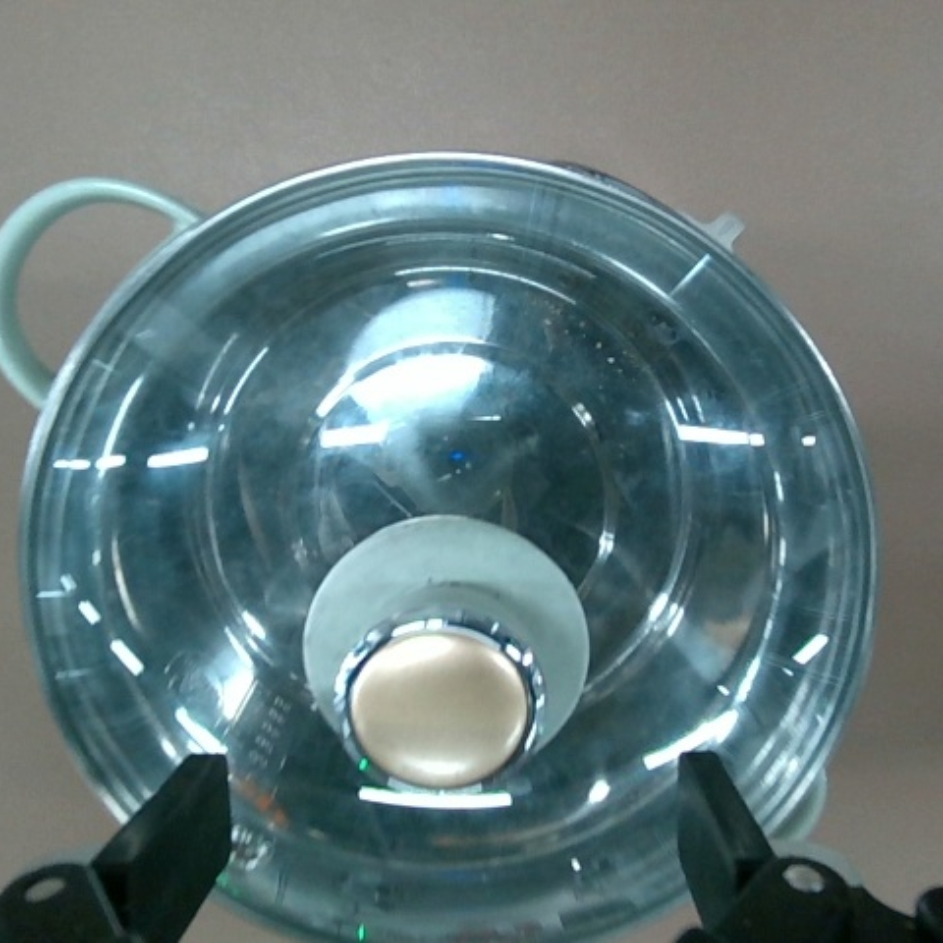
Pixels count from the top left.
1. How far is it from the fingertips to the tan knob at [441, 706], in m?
0.014
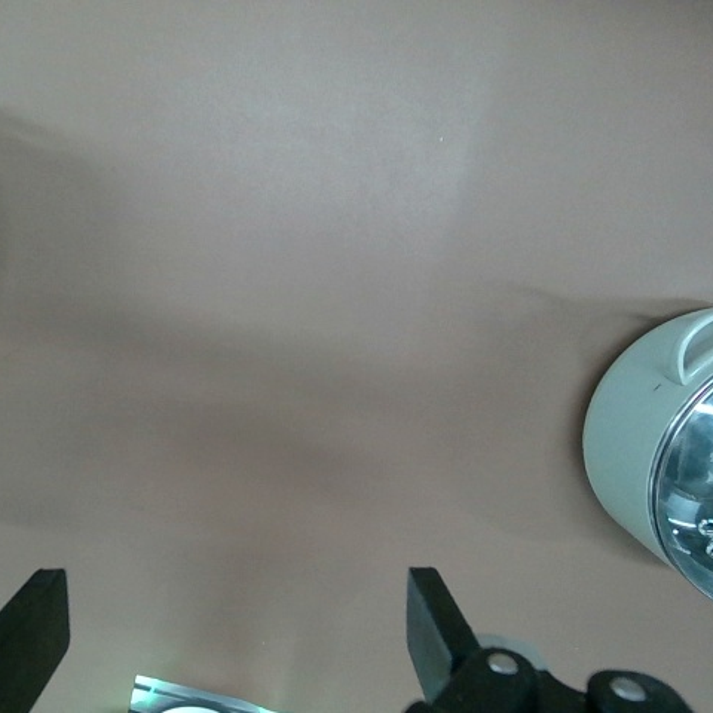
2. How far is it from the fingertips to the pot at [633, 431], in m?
0.448
